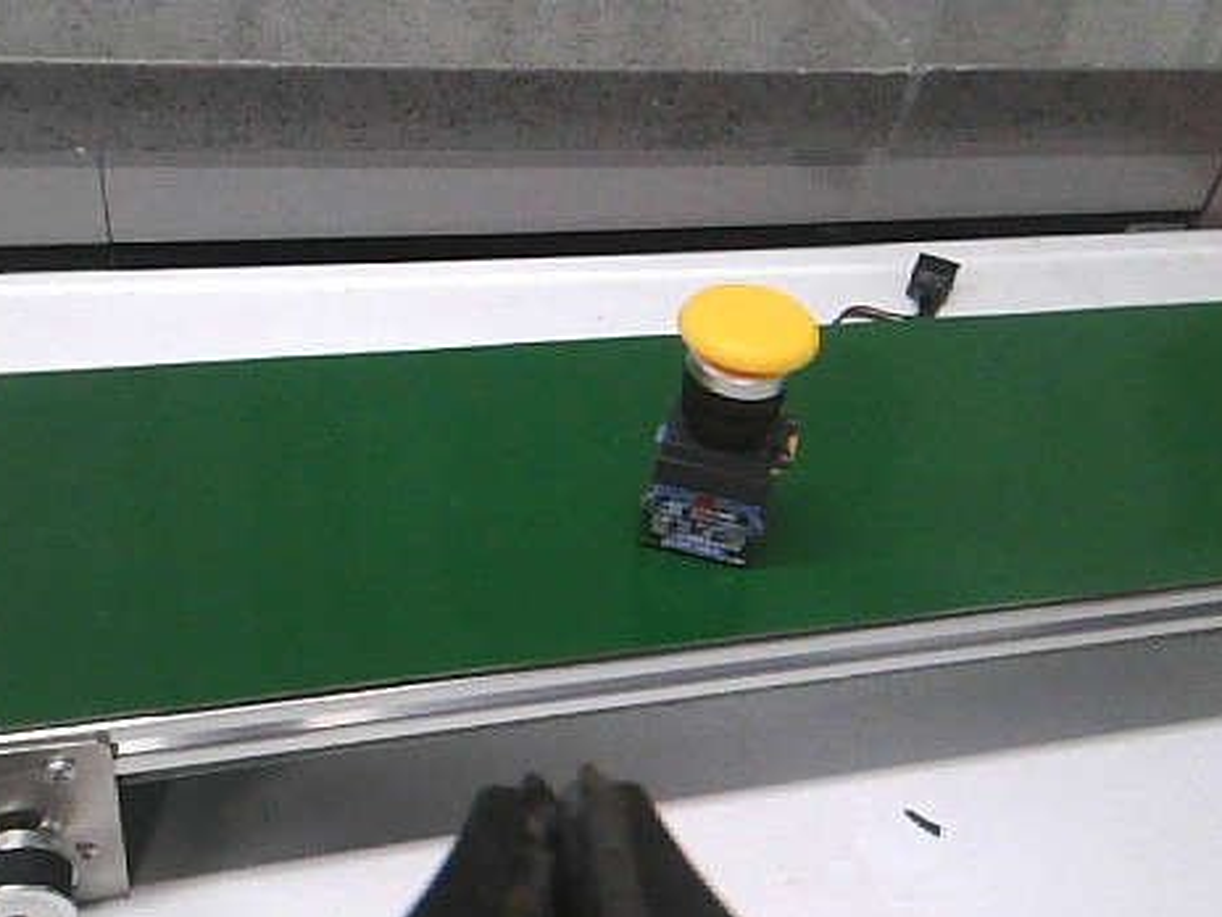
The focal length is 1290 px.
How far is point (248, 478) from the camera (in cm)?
39.0
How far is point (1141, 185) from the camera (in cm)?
70.9
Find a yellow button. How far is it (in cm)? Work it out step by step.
Position in the image: (751, 330)
Edges: (680, 332), (817, 332)
Size in the image = 817 - 680 = 137 px
Physical size: about 3.6 cm
Depth = focal length * physical size / size in the image = 1290 * 3.6 / 137 = 33.9 cm
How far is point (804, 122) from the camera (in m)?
0.62
